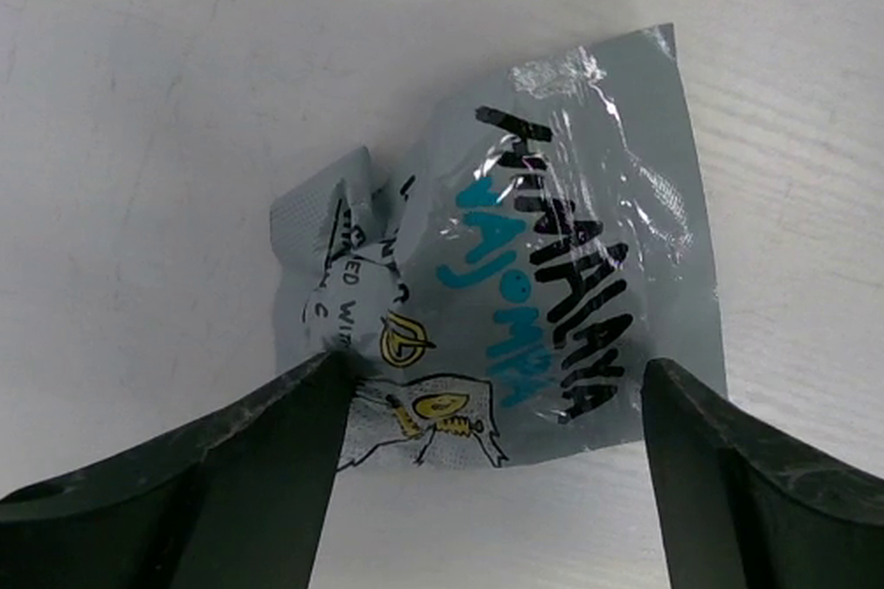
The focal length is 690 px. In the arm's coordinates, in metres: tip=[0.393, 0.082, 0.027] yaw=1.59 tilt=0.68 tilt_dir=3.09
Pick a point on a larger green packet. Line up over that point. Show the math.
Larger green packet: pixel (500, 288)
Going straight down, the gripper lands at: (491, 373)
Offset right in the image ≈ 0.001 m
Offset up in the image ≈ 0.022 m
Image right, in the arm's axes = (cos(yaw), sin(yaw)) = (cos(1.59), sin(1.59)) = (-0.019, 1.000)
Image up, in the arm's axes = (-sin(yaw), cos(yaw)) = (-1.000, -0.019)
Move = offset right × image right + offset up × image up = 0.001 × (-0.019, 1.000) + 0.022 × (-1.000, -0.019) = (-0.022, 0.001) m
New position = tip + move = (0.393, 0.082) + (-0.022, 0.001) = (0.371, 0.083) m
Distance to move = √((-0.022)² + 0.001²) = 0.022 m
Lined up to begin with (within 0.02 m)? 0.022 ≥ 0.02, so no
